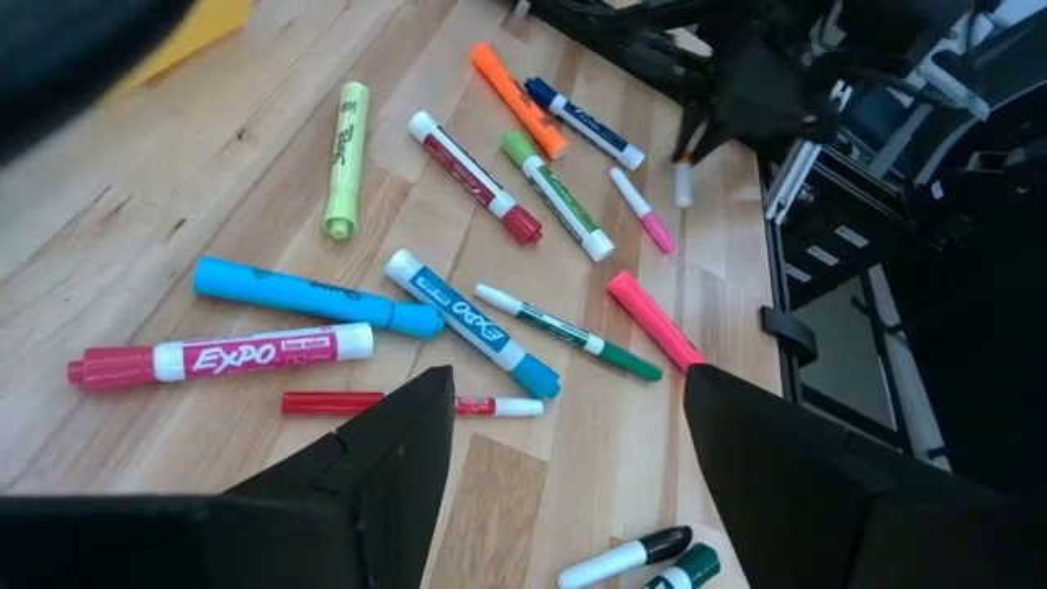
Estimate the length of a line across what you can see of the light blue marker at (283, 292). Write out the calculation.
Physical size ≈ 12.1 cm
Endpoints: (194, 273), (441, 328)
Size in pixels = √((441 − 194)² + (328 − 273)²) = 253 px
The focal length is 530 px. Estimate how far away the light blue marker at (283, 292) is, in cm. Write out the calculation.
Distance from the camera = focal length × physical size ÷ size in pixels = 530 × 12.1 ÷ 253 = 25.3 cm
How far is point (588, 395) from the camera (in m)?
0.329
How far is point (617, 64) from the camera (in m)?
0.562
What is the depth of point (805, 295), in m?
0.736
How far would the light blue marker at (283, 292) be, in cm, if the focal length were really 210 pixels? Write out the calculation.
Distance from the camera = focal length × physical size ÷ size in pixels = 210 × 12.1 ÷ 253 = 10.0 cm
